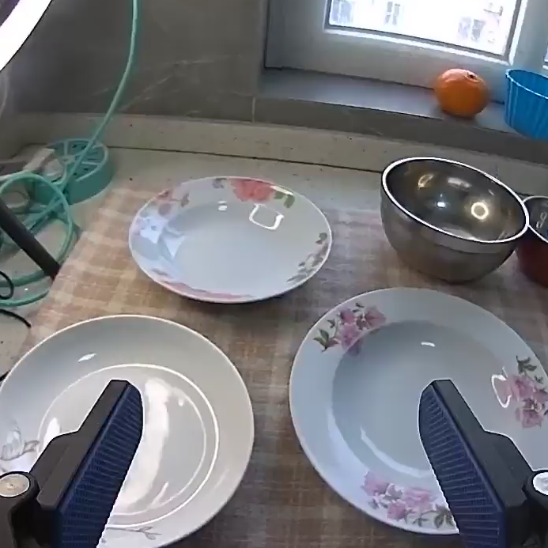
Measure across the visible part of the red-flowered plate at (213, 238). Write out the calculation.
Actual size ≈ 18.0 cm
Edge pixels: (129, 239), (331, 239)
Size in pixels = 331 - 129 = 202 px
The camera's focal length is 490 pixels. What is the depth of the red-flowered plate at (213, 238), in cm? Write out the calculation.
Depth = focal length * actual size / size in pixels = 490 * 18.0 / 202 = 43.7 cm
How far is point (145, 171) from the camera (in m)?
0.609
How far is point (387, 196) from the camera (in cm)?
42.6
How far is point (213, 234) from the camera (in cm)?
47.2
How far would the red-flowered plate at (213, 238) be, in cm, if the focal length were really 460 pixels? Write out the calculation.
Depth = focal length * actual size / size in pixels = 460 * 18.0 / 202 = 41.0 cm
